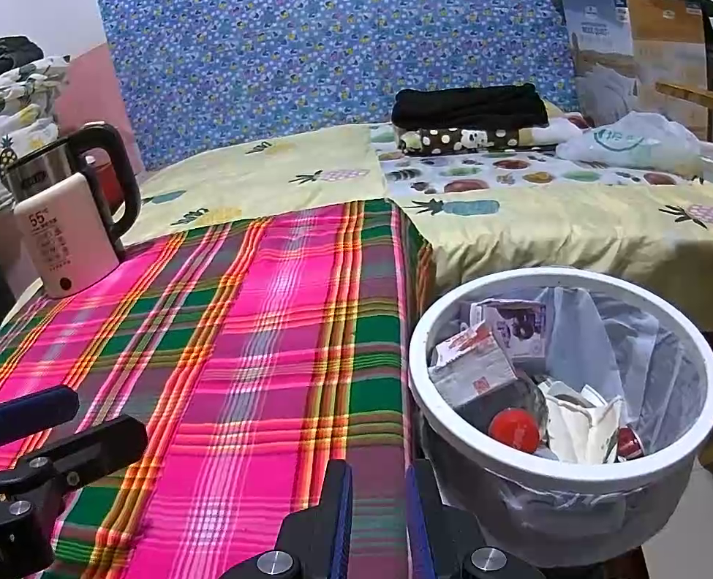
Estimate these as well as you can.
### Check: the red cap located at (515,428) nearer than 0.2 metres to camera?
No.

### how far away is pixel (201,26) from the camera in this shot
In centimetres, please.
Around 133.4 centimetres.

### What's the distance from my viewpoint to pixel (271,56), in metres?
Around 1.393 metres.

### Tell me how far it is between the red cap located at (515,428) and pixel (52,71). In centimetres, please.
Around 146.9 centimetres.

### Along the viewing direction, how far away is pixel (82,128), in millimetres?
Around 519 millimetres.

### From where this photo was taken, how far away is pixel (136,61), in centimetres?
Around 138.4 centimetres.

